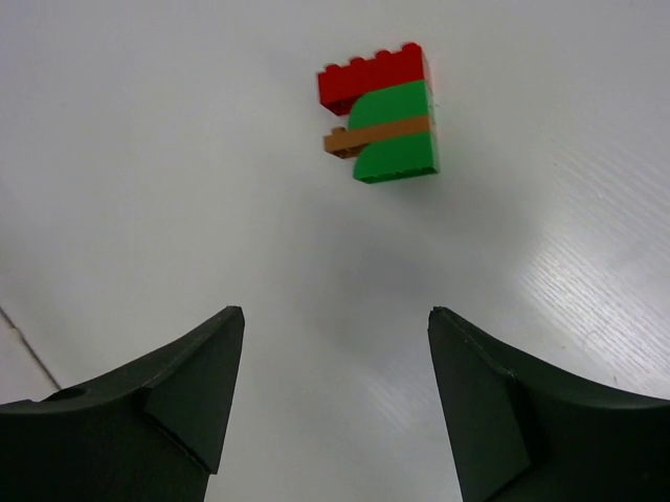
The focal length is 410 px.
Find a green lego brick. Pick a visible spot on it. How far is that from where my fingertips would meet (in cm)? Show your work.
Where the fingertips would meet: pixel (334, 315), depth ~ 14.9 cm
Green lego brick: pixel (408, 156), depth ~ 23.1 cm
Forward = object depth - fingertip depth = 23.1 - 14.9 = 8.2 cm
Right of the fingertips ~ 4.0 cm
Down from the fingertips ~ -7.7 cm
Total distance = sqrt(forward**2 + right**2 + down**2) = sqrt(8.2**2 + 4.0**2 + (-7.7)**2) = 11.9 cm
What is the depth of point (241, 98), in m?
0.300
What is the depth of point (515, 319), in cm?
24.4
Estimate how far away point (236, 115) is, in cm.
30.2
